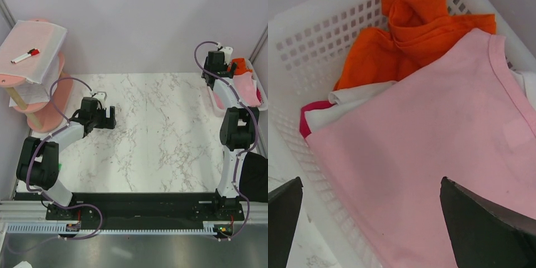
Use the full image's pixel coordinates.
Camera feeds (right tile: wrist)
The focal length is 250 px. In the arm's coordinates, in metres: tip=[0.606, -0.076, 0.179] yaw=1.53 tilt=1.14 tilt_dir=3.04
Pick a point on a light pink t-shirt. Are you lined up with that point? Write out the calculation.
Light pink t-shirt: pixel (443, 144)
Going straight down, the gripper lands at: (360, 196)
Error right in the image ≈ 0.083 m
Error up in the image ≈ 0.051 m
Image right, in the arm's axes = (cos(yaw), sin(yaw)) = (cos(1.53), sin(1.53)) = (0.041, 0.999)
Image up, in the arm's axes = (-sin(yaw), cos(yaw)) = (-0.999, 0.041)
Move = error right × image right + error up × image up = 0.083 × (0.041, 0.999) + 0.051 × (-0.999, 0.041) = (-0.048, 0.085) m
Goal = tip + move = (0.606, -0.076) + (-0.048, 0.085) = (0.558, 0.009) m
Distance to move = √((-0.048)² + 0.085²) = 0.098 m
Lined up (within 0.02 m)? 0.098 ≥ 0.02, so no
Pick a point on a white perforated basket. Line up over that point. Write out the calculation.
White perforated basket: pixel (300, 75)
Going straight down, the gripper lands at: (360, 196)
Error right in the image ≈ -0.064 m
Error up in the image ≈ 0.130 m
Image right, in the arm's axes = (cos(yaw), sin(yaw)) = (cos(1.53), sin(1.53)) = (0.041, 0.999)
Image up, in the arm's axes = (-sin(yaw), cos(yaw)) = (-0.999, 0.041)
Move = error right × image right + error up × image up = -0.064 × (0.041, 0.999) + 0.130 × (-0.999, 0.041) = (-0.132, -0.059) m
Goal = tip + move = (0.606, -0.076) + (-0.132, -0.059) = (0.474, -0.135) m
Distance to move = √((-0.132)² + (-0.059)²) = 0.145 m
Lined up before moving (within 0.02 m)? 0.145 ≥ 0.02, so no
